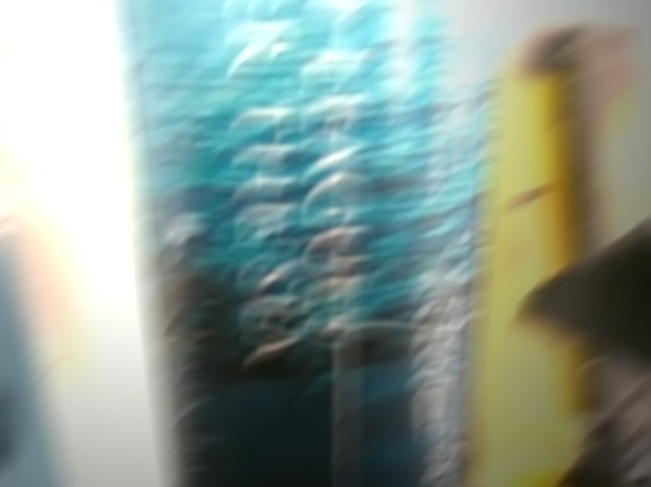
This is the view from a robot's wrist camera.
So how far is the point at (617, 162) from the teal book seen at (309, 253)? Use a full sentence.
The actual distance between the point at (617, 162) and the teal book seen at (309, 253) is close to 53.6 centimeters.
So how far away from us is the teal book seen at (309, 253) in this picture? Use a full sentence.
The estimated depth of the teal book seen at (309, 253) from the camera is 6.9 centimeters.
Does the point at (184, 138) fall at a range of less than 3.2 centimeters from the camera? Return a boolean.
false
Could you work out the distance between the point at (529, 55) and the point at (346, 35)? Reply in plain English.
Straight-line distance, the point at (529, 55) to the point at (346, 35): 49.3 centimeters.
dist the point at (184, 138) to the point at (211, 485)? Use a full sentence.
Going straight from the point at (184, 138) to the point at (211, 485) covers 2.9 centimeters.
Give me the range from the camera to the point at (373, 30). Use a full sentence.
The point at (373, 30) sits 6.4 centimeters from the camera.
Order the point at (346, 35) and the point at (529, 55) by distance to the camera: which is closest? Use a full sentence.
Between the point at (529, 55) and the point at (346, 35), the nearer to the camera turns out to be the point at (346, 35).
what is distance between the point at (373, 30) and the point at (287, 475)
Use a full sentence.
A string stretched from the point at (373, 30) to the point at (287, 475) would measure 3.5 centimeters.
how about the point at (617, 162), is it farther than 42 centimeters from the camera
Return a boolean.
true
